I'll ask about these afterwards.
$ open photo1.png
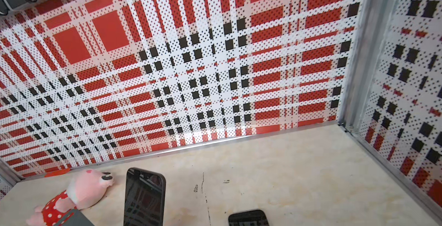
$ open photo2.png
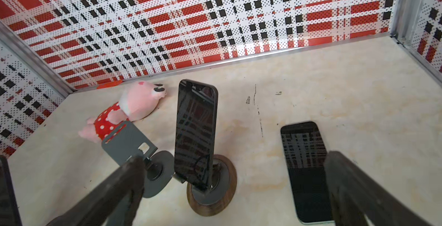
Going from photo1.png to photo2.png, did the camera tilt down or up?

down

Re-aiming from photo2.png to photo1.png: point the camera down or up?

up

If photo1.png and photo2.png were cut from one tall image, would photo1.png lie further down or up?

up

